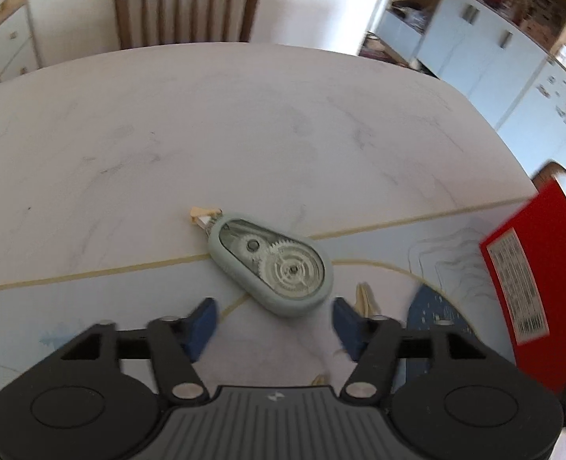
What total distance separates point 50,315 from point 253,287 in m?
0.13

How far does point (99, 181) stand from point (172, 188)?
6.0cm

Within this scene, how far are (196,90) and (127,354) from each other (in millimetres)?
258

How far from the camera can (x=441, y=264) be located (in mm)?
219

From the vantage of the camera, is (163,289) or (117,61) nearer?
(163,289)

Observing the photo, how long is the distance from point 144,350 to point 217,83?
0.27 m

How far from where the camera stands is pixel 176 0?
657 millimetres

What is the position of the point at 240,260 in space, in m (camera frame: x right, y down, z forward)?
(-0.024, 0.017, 0.166)

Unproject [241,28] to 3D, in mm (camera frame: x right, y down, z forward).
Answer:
(-130, -654, 790)

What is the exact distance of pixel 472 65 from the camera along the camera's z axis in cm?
154.7

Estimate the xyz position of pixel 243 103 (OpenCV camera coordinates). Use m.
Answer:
(-0.037, -0.121, 0.264)

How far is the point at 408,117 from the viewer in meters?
0.32

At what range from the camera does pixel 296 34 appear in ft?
3.15

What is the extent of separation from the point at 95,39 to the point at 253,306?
1053 millimetres

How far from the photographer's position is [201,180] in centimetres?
20.9

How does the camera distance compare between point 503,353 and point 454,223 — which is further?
point 454,223

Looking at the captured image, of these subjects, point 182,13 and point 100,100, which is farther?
point 182,13

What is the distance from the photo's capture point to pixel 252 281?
6.30 inches

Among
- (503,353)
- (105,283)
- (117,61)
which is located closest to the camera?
(105,283)

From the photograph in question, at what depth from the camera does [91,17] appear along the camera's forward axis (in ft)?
2.00

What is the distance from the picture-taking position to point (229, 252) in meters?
0.17

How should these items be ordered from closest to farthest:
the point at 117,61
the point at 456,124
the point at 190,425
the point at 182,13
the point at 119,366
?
1. the point at 190,425
2. the point at 119,366
3. the point at 117,61
4. the point at 456,124
5. the point at 182,13

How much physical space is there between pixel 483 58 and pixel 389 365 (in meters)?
2.30
